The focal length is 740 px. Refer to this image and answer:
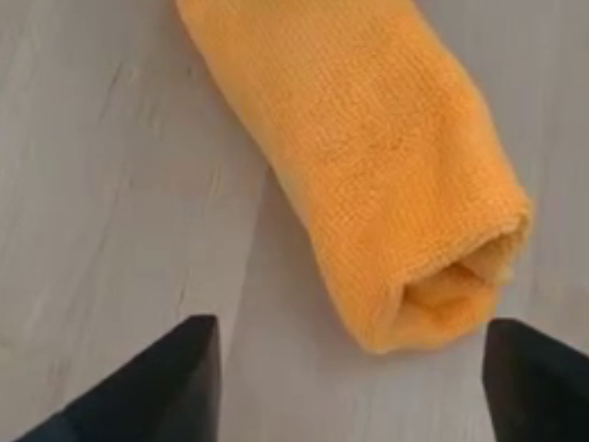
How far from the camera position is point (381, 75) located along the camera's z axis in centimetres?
20.9

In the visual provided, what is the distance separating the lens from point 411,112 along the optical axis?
0.675 feet

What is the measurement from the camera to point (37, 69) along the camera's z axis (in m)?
0.245

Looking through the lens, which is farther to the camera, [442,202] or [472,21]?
[472,21]

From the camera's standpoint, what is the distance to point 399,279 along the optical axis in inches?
7.76

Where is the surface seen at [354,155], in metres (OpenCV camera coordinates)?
(0.017, -0.018, 0.206)

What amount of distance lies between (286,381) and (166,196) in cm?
7.0

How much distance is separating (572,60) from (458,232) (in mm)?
107

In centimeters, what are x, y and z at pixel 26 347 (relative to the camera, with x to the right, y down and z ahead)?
(-8.0, 3.8, 21.6)

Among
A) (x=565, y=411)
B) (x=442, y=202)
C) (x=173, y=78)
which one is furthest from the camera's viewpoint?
(x=173, y=78)

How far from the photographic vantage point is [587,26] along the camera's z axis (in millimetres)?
268

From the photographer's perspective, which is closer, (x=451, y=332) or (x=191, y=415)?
(x=191, y=415)

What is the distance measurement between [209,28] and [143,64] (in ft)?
0.104

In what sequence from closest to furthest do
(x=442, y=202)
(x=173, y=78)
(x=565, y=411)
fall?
(x=565, y=411)
(x=442, y=202)
(x=173, y=78)

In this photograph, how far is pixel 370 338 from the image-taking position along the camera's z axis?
0.210 m

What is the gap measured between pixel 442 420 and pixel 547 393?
0.470ft

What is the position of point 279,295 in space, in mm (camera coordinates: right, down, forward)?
(-5, 23, 228)

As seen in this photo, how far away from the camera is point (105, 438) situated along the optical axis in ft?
0.230

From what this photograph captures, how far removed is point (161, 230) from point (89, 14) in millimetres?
83

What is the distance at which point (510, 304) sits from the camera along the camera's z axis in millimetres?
233

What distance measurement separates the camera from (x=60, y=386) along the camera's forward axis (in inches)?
8.39
